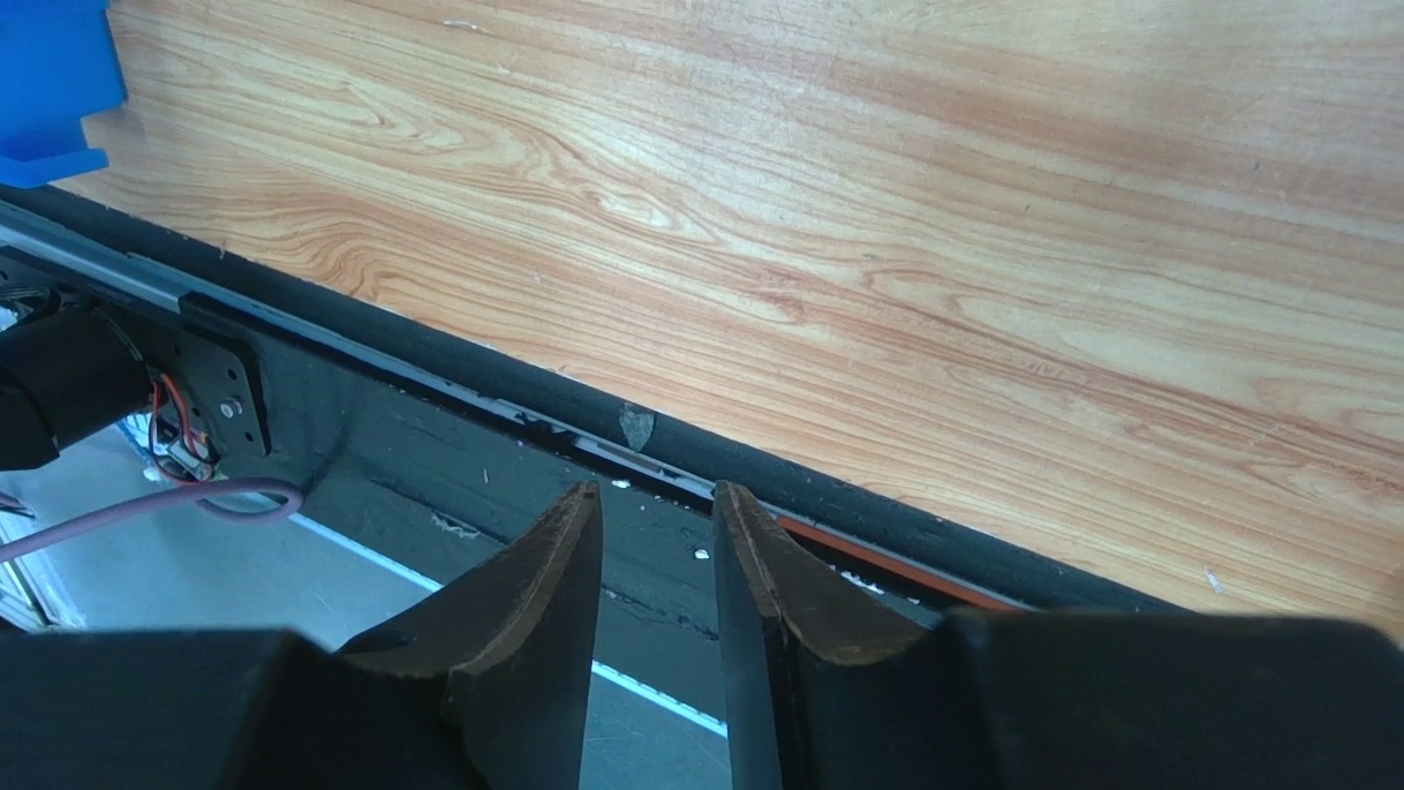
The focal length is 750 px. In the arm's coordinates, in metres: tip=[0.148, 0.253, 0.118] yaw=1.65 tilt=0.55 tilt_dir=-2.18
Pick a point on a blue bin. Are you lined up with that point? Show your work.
Blue bin: at (23, 59)
Where the gripper would land: (804, 306)
Offset right in the picture ≈ -0.293 m
Offset up in the picture ≈ 0.066 m
Picture right, in the arm's axes = (cos(yaw), sin(yaw)) = (cos(1.65), sin(1.65)) = (-0.079, 0.997)
Picture up, in the arm's axes = (-sin(yaw), cos(yaw)) = (-0.997, -0.079)
Move = offset right * picture right + offset up * picture up = -0.293 * (-0.079, 0.997) + 0.066 * (-0.997, -0.079) = (-0.043, -0.297) m
Goal = tip + move = (0.148, 0.253) + (-0.043, -0.297) = (0.105, -0.044) m
Distance to move = sqrt((-0.043)^2 + (-0.297)^2) = 0.300 m
Lined up (within 0.02 m)? 0.300 >= 0.02, so no
